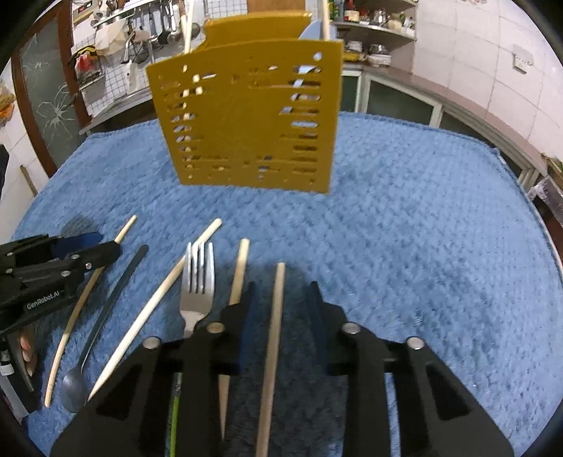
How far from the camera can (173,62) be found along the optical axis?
10.9cm

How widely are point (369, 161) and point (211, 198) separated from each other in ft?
0.57

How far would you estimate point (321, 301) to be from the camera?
0.10 meters

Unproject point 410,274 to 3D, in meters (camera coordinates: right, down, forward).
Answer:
(0.093, 0.032, 0.135)

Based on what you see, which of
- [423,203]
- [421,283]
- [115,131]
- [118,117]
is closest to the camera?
[421,283]

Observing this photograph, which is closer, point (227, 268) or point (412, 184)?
point (227, 268)

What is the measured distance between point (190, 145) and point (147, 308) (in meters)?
0.14

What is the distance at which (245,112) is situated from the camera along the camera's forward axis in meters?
0.14

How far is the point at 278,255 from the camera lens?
15.0cm

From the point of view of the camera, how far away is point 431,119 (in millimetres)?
717

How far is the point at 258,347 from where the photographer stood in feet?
0.36

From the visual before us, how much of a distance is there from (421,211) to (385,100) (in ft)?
3.71

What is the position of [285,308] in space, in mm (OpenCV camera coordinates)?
(2, 47, 125)

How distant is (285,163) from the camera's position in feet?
0.57

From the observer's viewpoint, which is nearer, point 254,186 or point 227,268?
point 227,268

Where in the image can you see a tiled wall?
(116,75)

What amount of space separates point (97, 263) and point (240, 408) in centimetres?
14.3

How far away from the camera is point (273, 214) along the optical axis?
0.17m
